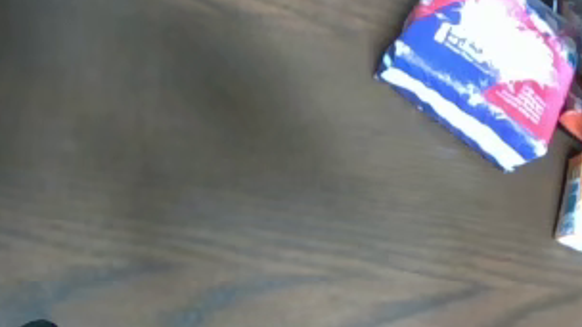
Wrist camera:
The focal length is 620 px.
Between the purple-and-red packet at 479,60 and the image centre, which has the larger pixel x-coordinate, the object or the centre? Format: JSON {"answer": "the object"}
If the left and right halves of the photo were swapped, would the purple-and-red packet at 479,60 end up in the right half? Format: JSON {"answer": "no"}
